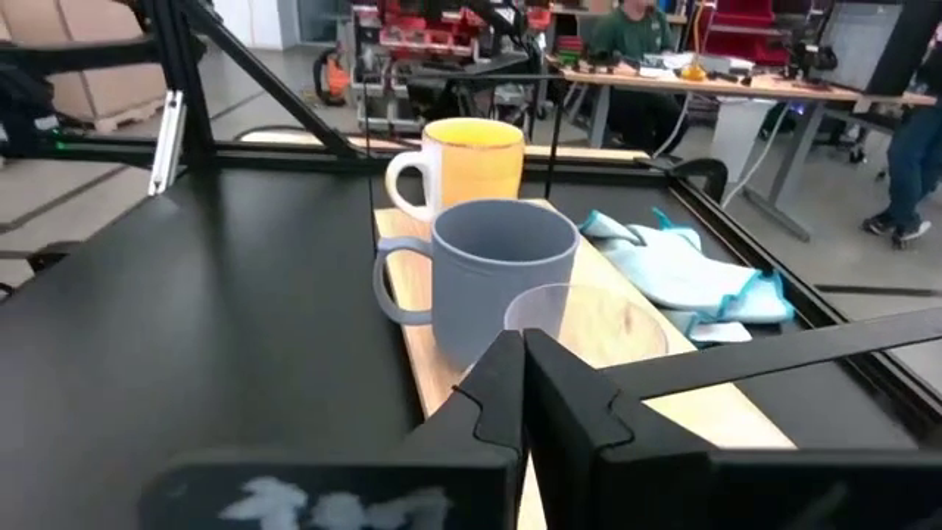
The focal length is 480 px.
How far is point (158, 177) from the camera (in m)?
0.622
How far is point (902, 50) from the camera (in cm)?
203.1
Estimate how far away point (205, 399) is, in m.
0.329
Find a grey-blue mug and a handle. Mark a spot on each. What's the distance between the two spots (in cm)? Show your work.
Grey-blue mug: at (502, 248), depth ≈ 32.1 cm
Handle: at (406, 317), depth ≈ 30.6 cm
Gap in the image plane ≈ 7.6 cm
Depth gap = 32.1 - 30.6 = 1.5 cm
Straight-line distance = √(gap in the image plane² + depth gap²) = √(7.6² + 1.5²) = 7.7 cm
